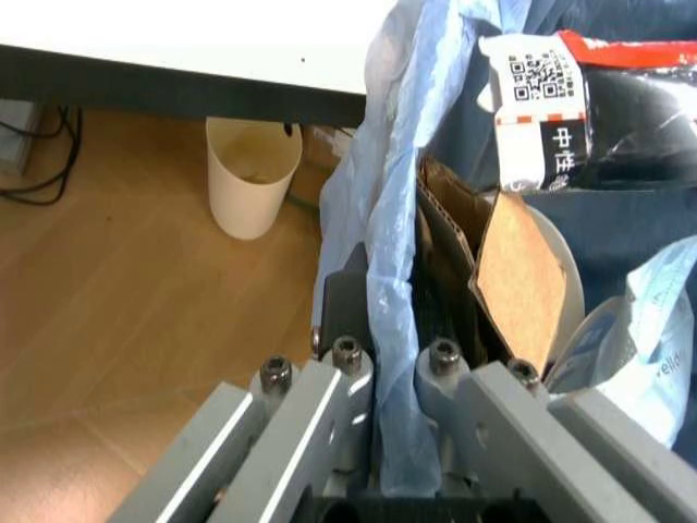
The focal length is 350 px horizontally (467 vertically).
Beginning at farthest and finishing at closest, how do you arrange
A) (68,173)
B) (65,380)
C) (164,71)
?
(68,173), (65,380), (164,71)

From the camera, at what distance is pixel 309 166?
0.981 m

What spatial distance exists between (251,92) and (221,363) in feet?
2.475

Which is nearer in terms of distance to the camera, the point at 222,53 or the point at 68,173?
the point at 222,53

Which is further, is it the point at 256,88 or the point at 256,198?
the point at 256,198

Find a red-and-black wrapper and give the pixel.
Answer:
(588, 97)

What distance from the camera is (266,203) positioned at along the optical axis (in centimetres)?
87.1

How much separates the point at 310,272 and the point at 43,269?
636mm

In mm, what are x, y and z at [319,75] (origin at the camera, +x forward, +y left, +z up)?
(211, 16, 84)

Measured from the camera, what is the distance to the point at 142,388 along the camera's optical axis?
0.789 m

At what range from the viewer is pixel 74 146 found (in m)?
0.900

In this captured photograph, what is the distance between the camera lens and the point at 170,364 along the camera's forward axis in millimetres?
826

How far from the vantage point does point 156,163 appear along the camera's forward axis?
969 mm

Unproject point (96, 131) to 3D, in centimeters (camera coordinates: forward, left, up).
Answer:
(93.6, 66.8, 26.5)

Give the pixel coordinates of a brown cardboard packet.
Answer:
[511, 272]

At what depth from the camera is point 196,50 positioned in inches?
7.05

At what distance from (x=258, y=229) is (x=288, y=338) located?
23.8cm

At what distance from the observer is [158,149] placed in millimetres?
984

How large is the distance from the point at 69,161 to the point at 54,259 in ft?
0.672
